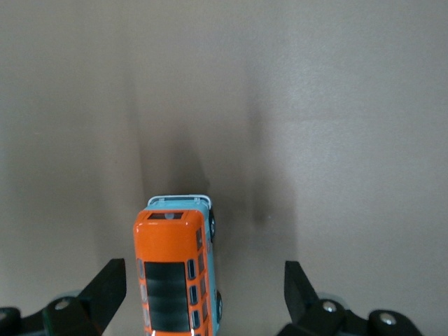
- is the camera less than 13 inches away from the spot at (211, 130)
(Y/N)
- Y
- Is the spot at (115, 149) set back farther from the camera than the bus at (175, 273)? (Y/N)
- Y
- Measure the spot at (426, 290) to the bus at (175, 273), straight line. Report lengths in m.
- 0.191 meters
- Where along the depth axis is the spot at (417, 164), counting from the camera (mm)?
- 192 millimeters
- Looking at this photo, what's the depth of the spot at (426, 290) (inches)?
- 8.1 inches
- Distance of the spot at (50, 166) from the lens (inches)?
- 8.8 inches
